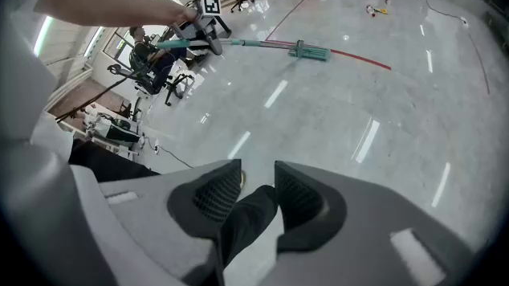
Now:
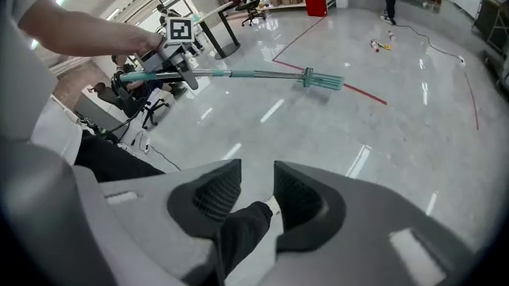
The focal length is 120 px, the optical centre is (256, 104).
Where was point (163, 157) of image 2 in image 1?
[172, 155]
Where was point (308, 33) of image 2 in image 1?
[300, 7]
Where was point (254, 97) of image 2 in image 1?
[252, 80]
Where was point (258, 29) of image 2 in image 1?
[249, 13]
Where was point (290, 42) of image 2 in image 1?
[282, 19]
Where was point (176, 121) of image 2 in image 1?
[180, 118]
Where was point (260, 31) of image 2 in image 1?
[251, 15]
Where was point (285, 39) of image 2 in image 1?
[277, 17]
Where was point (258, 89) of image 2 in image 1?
[255, 72]
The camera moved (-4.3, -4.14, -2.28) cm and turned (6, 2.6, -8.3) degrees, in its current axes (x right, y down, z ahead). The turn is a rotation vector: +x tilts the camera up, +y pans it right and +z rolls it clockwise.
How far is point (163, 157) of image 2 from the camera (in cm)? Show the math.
In image 1: (172, 155)
Lens distortion: too large to triangulate
Estimated depth ≈ 107.5 cm
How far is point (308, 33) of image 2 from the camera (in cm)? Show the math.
In image 1: (300, 7)
Lens distortion: too large to triangulate
Estimated depth ≈ 137.0 cm
